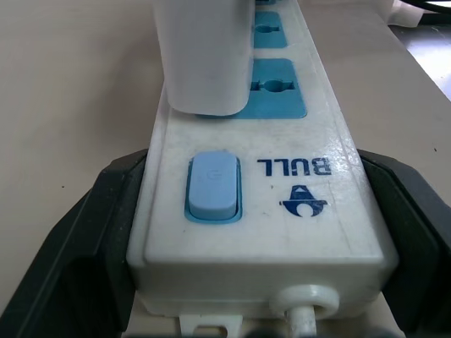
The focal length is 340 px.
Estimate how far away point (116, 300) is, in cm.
6.6
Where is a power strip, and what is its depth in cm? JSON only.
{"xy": [283, 211], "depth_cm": 7.7}
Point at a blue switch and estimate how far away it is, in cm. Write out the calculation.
Pixel: (213, 185)
Endpoints: (187, 184), (239, 187)
Size in pixels = sqrt((239 - 187)^2 + (187 - 184)^2) = 52 px
True size: about 1.2 cm
Depth = focal length * true size / size in pixels = 340 * 1.2 / 52 = 7.8 cm
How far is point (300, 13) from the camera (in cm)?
15.7
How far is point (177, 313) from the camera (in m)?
0.085
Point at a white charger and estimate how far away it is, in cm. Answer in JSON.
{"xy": [201, 24], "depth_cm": 7.6}
